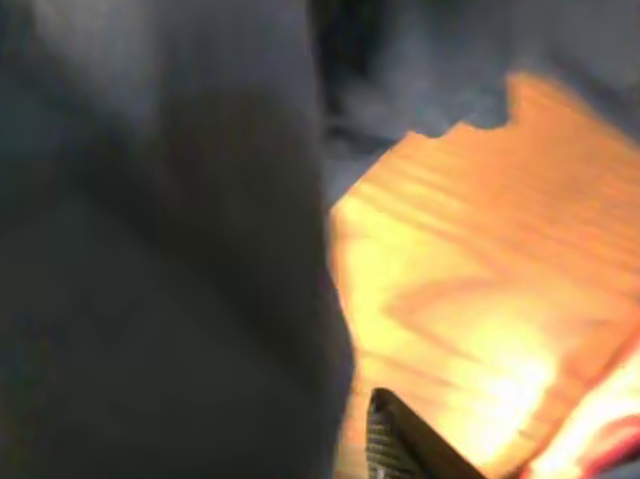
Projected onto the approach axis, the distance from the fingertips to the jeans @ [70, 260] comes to 7.8cm.
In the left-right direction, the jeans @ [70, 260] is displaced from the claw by 6.0cm left.
